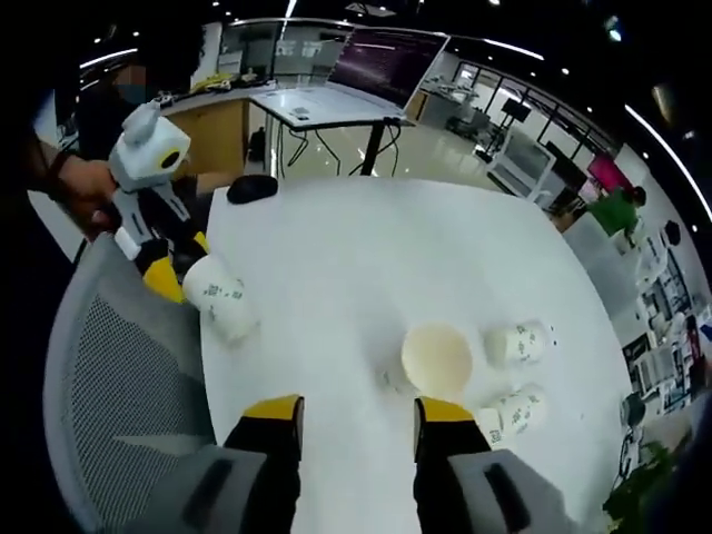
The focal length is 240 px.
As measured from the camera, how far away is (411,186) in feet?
1.761

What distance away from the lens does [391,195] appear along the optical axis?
19.22 inches

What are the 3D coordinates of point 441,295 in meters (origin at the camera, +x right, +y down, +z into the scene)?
(0.133, 0.016, 0.354)

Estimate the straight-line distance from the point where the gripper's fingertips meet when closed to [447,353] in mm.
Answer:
92

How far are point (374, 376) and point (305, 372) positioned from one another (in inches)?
3.17

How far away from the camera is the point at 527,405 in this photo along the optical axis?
20.6 cm

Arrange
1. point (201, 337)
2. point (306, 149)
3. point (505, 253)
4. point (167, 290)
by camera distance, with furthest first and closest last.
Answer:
point (306, 149) > point (505, 253) > point (201, 337) > point (167, 290)

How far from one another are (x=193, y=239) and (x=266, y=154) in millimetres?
1661

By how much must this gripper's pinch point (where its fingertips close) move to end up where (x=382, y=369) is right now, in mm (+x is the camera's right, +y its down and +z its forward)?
(19, 46, 140)

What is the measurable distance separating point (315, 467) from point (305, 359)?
0.412ft

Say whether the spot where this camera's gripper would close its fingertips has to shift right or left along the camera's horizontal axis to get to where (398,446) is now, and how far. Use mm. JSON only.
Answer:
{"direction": "right", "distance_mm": 36}

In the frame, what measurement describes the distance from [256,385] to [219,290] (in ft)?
0.361

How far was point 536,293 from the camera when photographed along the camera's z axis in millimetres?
427

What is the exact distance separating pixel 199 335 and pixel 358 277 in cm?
23.4

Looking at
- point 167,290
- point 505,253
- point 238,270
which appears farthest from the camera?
point 505,253

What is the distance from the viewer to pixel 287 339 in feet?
0.865

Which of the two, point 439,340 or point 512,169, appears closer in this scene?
point 439,340

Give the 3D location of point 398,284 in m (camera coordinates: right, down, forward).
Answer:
(0.063, -0.001, 0.347)

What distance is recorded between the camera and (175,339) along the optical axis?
0.721ft

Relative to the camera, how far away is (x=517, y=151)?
1.249 meters

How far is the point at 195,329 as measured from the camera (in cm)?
24.4

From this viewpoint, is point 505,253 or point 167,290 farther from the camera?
point 505,253

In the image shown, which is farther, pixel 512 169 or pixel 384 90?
pixel 512 169

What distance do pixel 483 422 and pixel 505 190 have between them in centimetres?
185.9

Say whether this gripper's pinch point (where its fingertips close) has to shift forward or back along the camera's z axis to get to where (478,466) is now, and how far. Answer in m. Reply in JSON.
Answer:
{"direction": "back", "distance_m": 0.087}

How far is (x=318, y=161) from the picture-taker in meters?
1.912

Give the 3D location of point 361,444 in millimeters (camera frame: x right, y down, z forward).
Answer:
(4, 173, 212)
